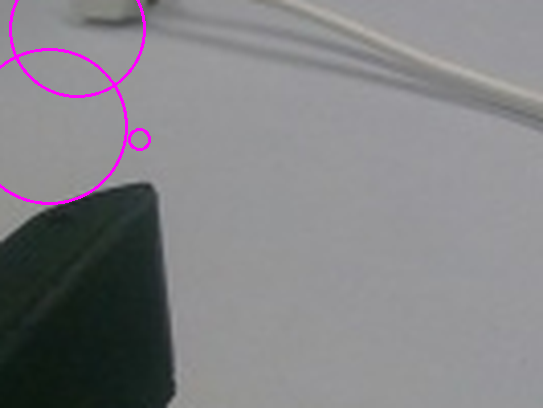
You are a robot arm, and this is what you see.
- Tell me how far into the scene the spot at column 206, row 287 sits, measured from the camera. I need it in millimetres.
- 277 mm
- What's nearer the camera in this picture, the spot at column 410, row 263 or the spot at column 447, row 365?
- the spot at column 447, row 365
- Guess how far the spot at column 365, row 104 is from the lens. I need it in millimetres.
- 351 mm
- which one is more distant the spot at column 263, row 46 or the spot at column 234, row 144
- the spot at column 263, row 46
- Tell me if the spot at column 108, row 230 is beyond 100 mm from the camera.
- no
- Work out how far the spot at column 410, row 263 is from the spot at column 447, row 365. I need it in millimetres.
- 44 mm
